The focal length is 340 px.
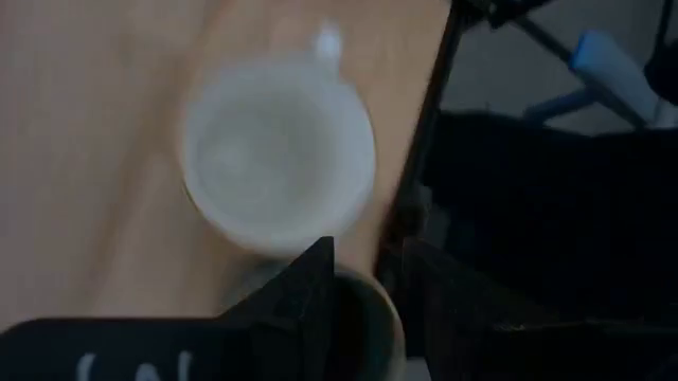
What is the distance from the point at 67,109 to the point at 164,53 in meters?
0.074

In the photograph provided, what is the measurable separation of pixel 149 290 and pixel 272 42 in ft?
0.696

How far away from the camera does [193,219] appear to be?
25.6 centimetres

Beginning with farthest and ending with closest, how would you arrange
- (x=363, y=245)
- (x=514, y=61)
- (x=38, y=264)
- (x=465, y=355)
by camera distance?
(x=514, y=61) > (x=363, y=245) > (x=38, y=264) > (x=465, y=355)

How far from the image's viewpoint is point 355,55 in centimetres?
30.8

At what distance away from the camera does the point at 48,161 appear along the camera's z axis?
22.0 cm

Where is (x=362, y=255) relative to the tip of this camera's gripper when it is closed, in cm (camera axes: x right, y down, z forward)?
(1.0, 3.8, 20.4)

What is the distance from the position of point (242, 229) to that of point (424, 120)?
0.785ft

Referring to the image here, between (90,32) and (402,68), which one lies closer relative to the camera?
(90,32)

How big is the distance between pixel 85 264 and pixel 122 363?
246 mm

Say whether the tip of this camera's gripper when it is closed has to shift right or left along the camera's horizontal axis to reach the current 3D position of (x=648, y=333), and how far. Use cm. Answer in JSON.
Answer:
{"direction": "right", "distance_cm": 2.2}

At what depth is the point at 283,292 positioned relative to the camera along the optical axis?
0.068 metres

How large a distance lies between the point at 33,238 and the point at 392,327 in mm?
232

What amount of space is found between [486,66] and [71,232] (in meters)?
1.638

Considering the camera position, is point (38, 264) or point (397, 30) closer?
point (38, 264)

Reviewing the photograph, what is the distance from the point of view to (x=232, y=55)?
0.266m

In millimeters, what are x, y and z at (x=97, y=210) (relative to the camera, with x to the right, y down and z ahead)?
(-166, 11, 231)

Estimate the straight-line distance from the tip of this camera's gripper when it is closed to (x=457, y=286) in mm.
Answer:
41

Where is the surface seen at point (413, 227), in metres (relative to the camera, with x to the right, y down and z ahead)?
(0.060, 0.028, 0.283)

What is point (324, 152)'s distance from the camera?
0.171 m

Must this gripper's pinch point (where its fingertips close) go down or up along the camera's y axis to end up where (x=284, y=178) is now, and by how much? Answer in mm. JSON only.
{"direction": "up", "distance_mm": 26}

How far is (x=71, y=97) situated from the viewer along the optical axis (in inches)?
8.83

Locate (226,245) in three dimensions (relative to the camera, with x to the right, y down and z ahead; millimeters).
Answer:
(-89, 40, 266)

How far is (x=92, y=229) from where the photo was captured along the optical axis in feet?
0.755

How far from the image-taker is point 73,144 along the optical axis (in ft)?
0.739

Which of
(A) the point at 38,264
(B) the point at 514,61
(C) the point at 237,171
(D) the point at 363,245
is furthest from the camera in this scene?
(B) the point at 514,61

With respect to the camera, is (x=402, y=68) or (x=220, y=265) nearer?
(x=220, y=265)
